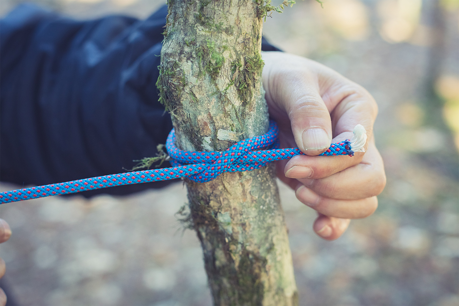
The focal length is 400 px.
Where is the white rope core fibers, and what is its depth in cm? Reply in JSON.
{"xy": [358, 139], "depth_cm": 23.8}
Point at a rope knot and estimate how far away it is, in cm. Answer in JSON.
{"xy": [225, 157], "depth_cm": 23.0}
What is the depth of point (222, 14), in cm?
20.8
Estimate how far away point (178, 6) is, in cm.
20.9
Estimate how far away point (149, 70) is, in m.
0.344
